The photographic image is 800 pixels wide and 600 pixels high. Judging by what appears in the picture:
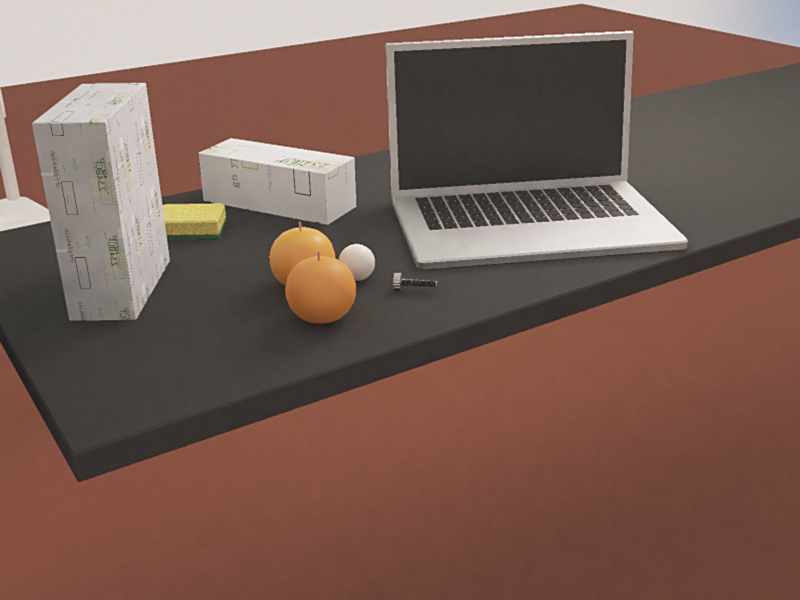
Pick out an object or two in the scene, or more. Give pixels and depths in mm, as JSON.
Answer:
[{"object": "box", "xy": [278, 180], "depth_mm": 1237}, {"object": "bolt", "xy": [410, 282], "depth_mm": 1048}]

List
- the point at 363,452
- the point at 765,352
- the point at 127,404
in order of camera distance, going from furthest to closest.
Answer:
the point at 765,352, the point at 363,452, the point at 127,404

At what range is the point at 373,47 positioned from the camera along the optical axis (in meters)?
5.814

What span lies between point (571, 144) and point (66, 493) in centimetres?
130.9

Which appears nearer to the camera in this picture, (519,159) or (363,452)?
(519,159)

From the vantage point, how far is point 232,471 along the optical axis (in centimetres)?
206.7

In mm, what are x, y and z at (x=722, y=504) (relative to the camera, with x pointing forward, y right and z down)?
(1938, 639, 405)

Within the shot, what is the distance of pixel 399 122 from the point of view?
124.9 cm

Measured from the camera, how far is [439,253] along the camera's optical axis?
1113 mm

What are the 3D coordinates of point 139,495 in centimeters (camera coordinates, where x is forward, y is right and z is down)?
(199.9, -53.3, 40.0)

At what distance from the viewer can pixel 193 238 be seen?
119.1cm

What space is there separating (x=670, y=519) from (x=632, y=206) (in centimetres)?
89.1

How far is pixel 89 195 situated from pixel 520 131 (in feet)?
1.890

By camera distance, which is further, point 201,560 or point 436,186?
point 201,560

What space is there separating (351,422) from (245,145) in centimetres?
104.2

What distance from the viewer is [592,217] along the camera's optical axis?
120.0cm

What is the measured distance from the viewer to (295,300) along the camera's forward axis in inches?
37.87

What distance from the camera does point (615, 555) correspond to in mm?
1811
